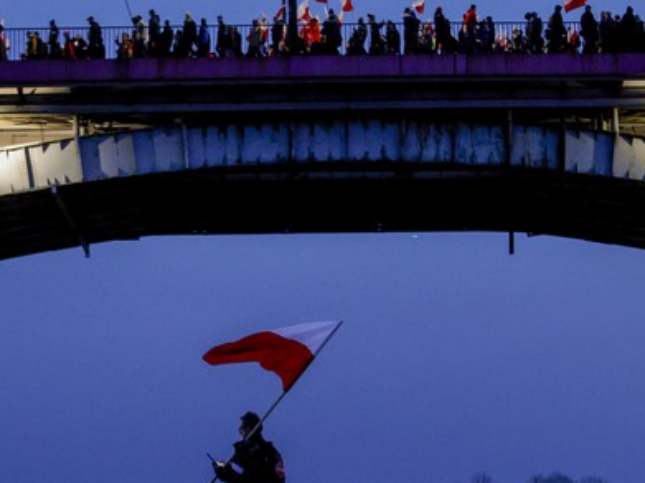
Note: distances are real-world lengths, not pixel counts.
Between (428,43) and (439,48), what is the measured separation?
277mm

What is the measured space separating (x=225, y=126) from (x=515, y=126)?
20.0 feet

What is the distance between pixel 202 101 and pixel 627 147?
350 inches

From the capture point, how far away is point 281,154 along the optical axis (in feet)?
132

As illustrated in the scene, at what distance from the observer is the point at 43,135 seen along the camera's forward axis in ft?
139

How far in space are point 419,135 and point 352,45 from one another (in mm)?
2382

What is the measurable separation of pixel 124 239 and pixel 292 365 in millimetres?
24256

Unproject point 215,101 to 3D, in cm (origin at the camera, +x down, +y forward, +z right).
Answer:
(-292, 3985, -223)

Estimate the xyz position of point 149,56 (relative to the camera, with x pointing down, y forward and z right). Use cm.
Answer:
(-383, 3967, -359)

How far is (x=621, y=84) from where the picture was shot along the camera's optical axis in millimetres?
39738

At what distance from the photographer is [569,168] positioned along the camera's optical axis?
40.1 m

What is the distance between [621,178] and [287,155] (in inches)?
273

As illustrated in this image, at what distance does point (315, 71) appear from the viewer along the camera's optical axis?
129 ft

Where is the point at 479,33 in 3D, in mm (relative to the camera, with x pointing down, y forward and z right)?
(-4357, 40246, 3284)

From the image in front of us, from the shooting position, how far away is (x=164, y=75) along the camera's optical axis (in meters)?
39.3

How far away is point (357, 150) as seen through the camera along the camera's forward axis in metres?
40.3

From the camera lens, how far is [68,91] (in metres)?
39.7

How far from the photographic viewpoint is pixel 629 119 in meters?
42.5
